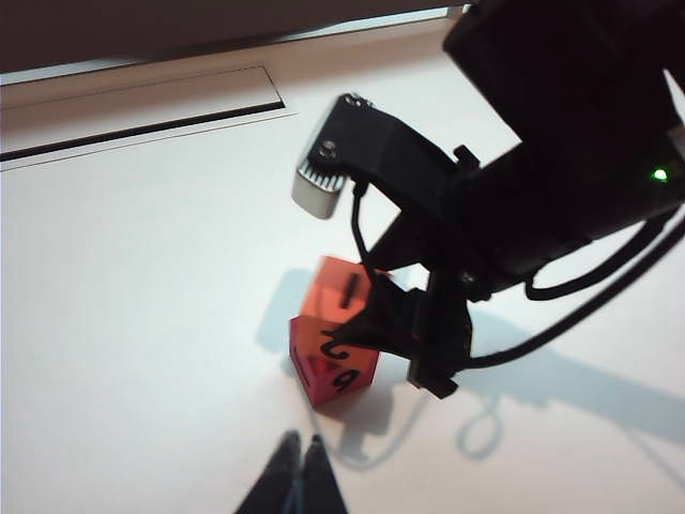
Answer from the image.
**Question:** Could you estimate how far pixel (118, 122) is from the camera?
A: 0.86 m B: 0.56 m
**Answer:** B

**Question:** Depth estimate for pixel (644, 351), please.
A: 0.42 m B: 0.28 m
**Answer:** A

**Question:** the depth at pixel (567, 357)?
A: 0.19 m B: 0.41 m C: 0.91 m
**Answer:** B

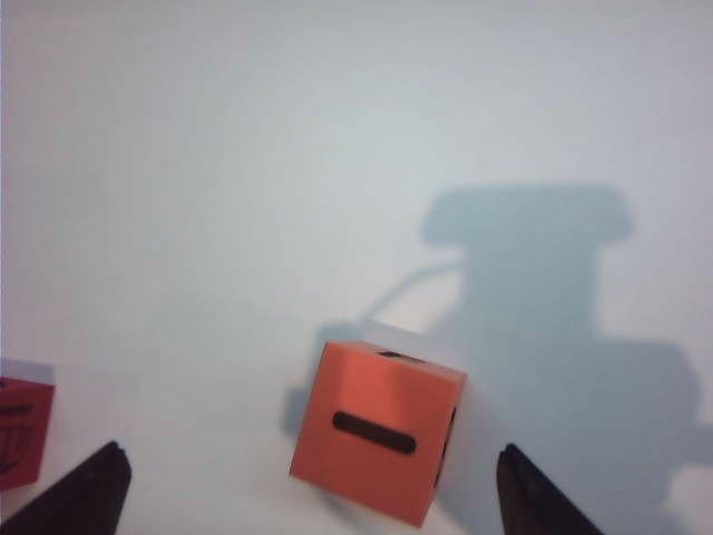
**Question:** Could you estimate how far pixel (440, 90) is from the camera?
A: 1.23 m B: 0.26 m C: 0.56 m
**Answer:** B

**Question:** Depth estimate for pixel (533, 449), please.
A: 0.39 m B: 0.22 m
**Answer:** B

**Question:** the depth at pixel (330, 76)?
A: 0.48 m B: 0.28 m C: 0.09 m D: 0.16 m
**Answer:** B

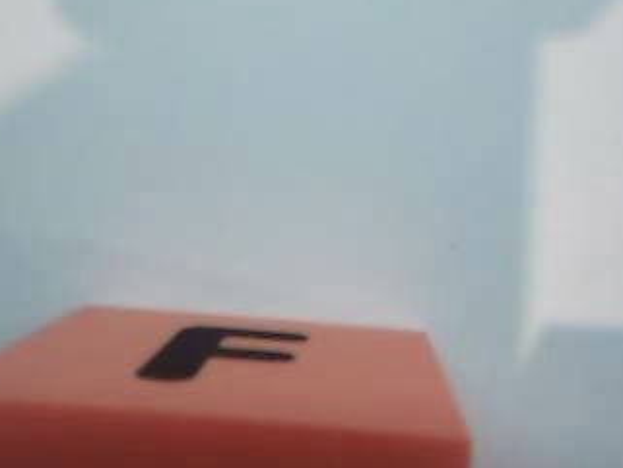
**Question:** Could you estimate how far pixel (387, 94) is from the camera?
A: 0.25 m B: 0.18 m C: 0.13 m D: 0.09 m
**Answer:** C

**Question:** Depth estimate for pixel (307, 404), please.
A: 0.39 m B: 0.83 m C: 0.18 m D: 0.08 m
**Answer:** D

**Question:** the depth at pixel (311, 313)?
A: 0.13 m B: 0.07 m C: 0.26 m
**Answer:** A

